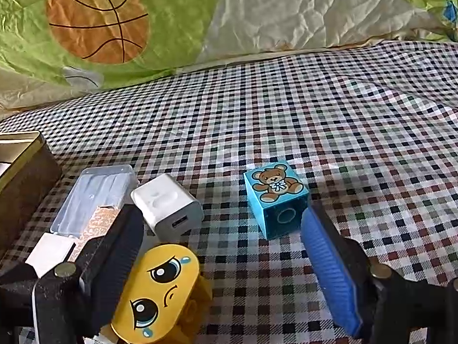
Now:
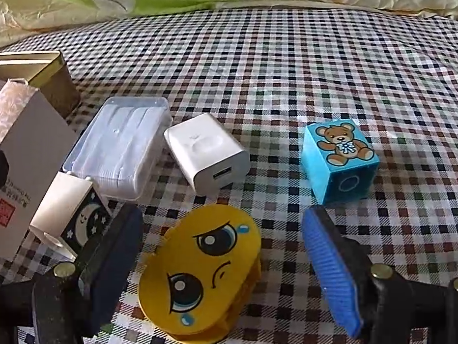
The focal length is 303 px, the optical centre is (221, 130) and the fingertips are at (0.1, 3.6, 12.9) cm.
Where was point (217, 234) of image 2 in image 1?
[166, 266]
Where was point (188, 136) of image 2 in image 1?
[150, 194]
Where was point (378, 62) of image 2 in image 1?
[323, 100]
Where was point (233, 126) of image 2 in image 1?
[191, 182]
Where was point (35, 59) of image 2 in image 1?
[19, 139]
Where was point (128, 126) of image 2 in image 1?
[101, 191]
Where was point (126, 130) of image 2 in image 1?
[99, 194]
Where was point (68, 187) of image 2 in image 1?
[54, 244]
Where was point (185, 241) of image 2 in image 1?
[142, 275]
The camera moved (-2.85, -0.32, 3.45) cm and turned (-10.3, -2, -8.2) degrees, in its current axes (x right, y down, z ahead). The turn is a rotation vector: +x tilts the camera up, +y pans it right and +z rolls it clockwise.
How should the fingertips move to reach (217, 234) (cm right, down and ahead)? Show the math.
Same point in image 1: (166, 266)
Lens distortion: too large to triangulate
Depth by eye ≈ 12.3 cm
Right of the camera ≈ -0.1 cm
Down from the camera ≈ 4.4 cm
From the fingertips = (right, down, depth) - fingertips = (-0.1, 4.4, 12.3) - (0.1, 3.6, 12.9) = (-0.2, 0.8, -0.6) cm
Between the fingers? yes
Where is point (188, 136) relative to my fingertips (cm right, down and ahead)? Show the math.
Same point in image 1: (150, 194)
Lens distortion: too large to triangulate
Depth by eye ≈ 18.8 cm
Right of the camera = (x - centre x) · depth / focal length = (188 - 221) · 18.8 / 303 = -2.0 cm
Down from the camera = (y - centre y) · depth / focal length = (136 - 130) · 18.8 / 303 = 0.4 cm
From the fingertips = (right, down, depth) - fingertips = (-2.0, 0.4, 18.8) - (0.1, 3.6, 12.9) = (-2.1, -3.2, 5.9) cm
Between the fingers? no
